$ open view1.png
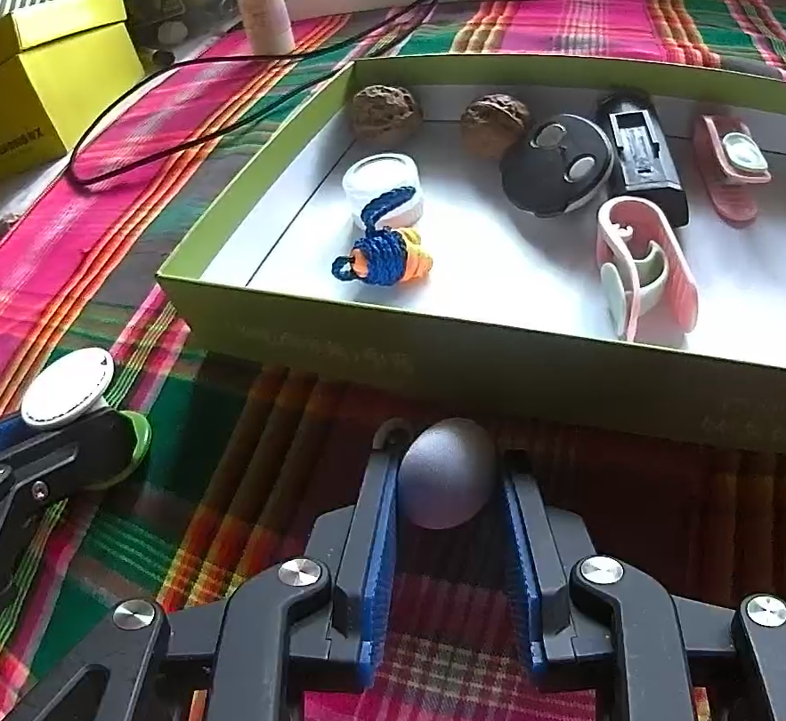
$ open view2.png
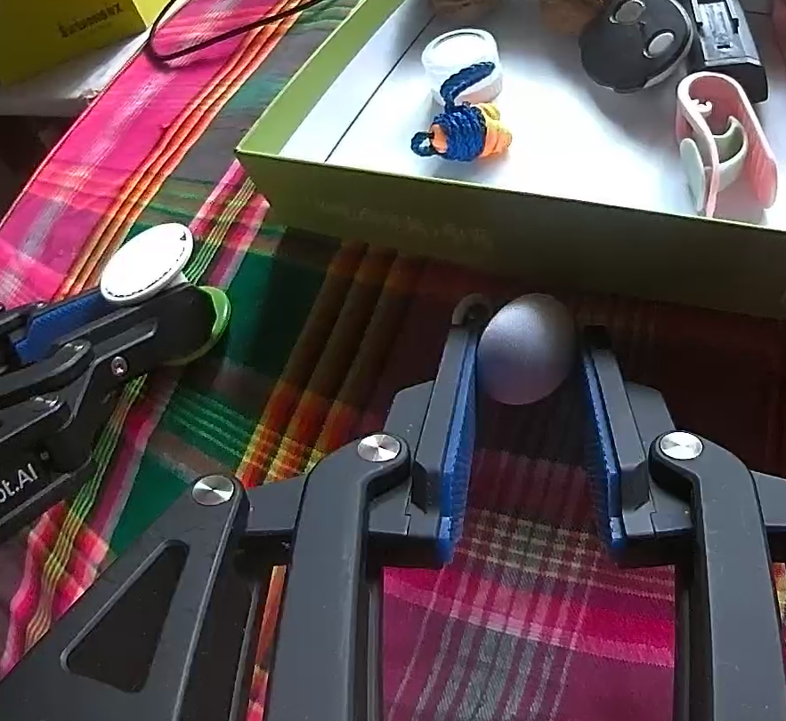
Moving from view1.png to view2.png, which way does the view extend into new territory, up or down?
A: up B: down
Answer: B
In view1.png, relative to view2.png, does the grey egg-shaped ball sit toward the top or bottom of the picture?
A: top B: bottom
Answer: B
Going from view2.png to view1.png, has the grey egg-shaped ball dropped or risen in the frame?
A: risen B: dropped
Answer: B
